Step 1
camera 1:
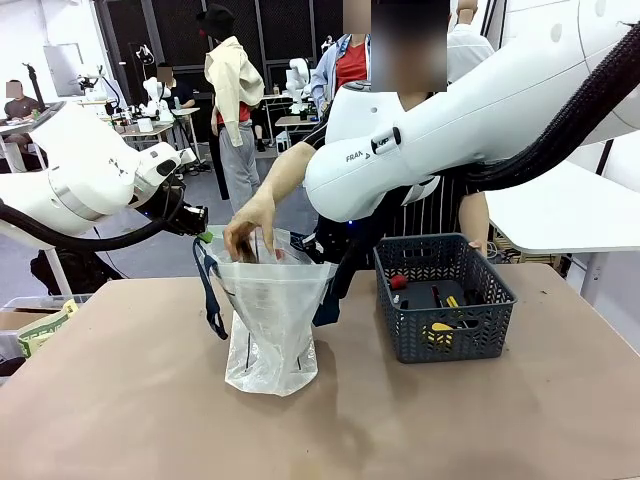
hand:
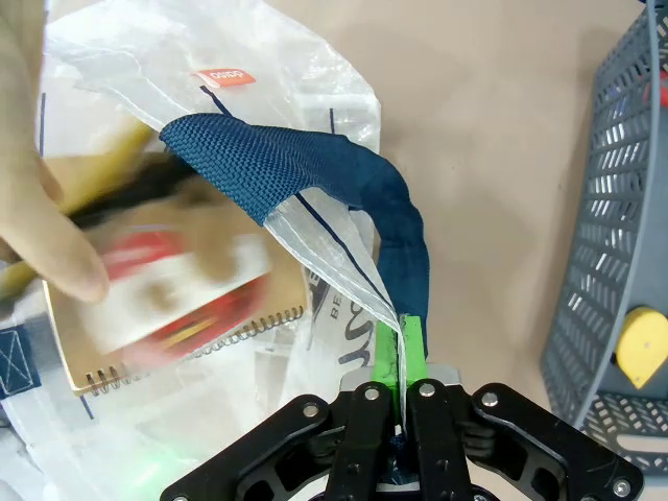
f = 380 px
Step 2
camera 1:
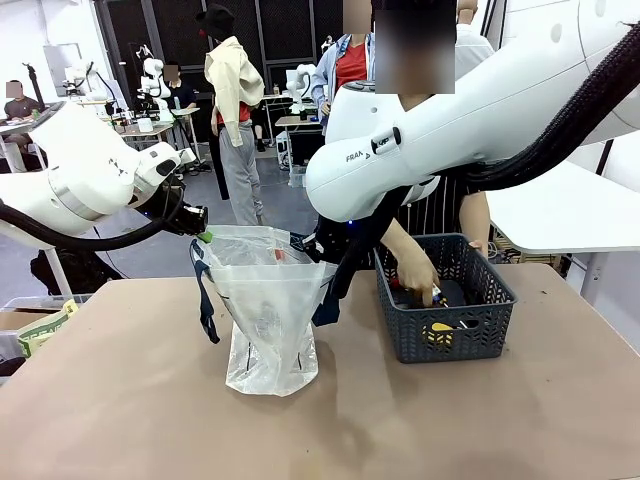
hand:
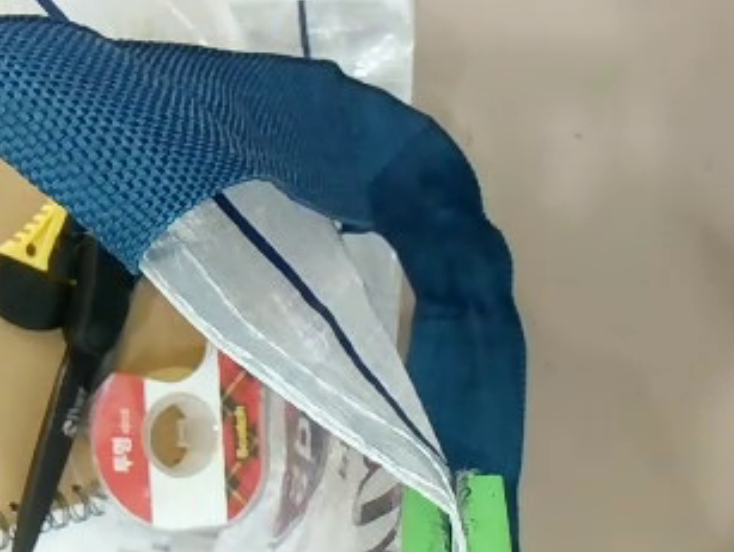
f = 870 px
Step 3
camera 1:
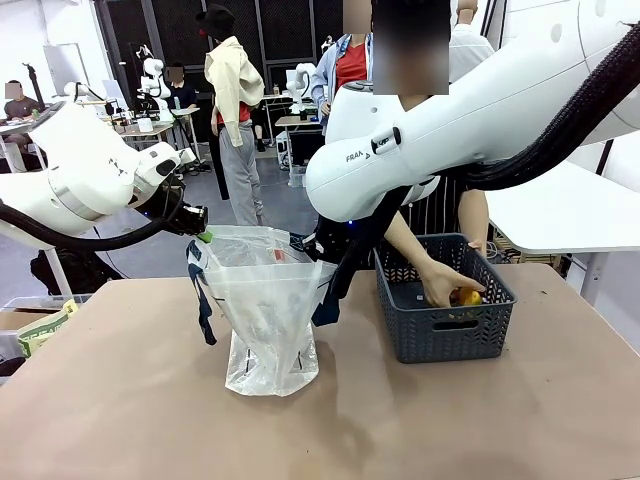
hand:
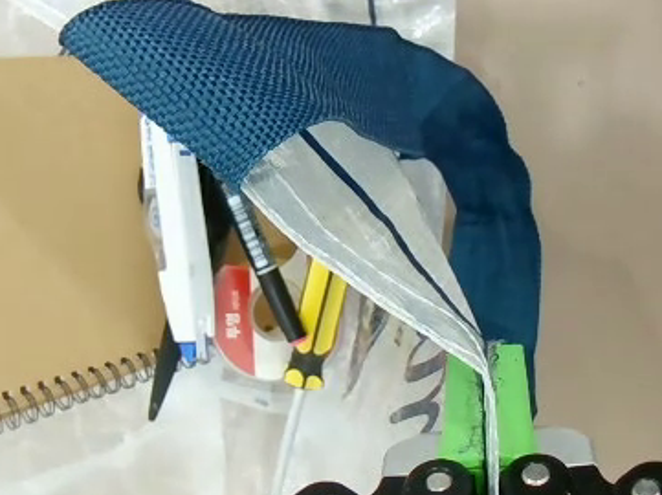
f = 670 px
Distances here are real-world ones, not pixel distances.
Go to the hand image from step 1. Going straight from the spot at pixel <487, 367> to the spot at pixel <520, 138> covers 15.0 cm.
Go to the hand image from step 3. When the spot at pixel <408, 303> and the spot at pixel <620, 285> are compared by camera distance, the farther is the spot at pixel <620, 285>.
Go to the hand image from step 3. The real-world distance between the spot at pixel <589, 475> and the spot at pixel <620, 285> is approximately 13.8 cm.
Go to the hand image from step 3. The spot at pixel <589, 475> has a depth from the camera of 10.2 cm.
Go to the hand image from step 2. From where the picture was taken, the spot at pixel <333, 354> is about 12.8 cm away.
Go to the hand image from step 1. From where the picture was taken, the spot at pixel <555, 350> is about 19.5 cm away.
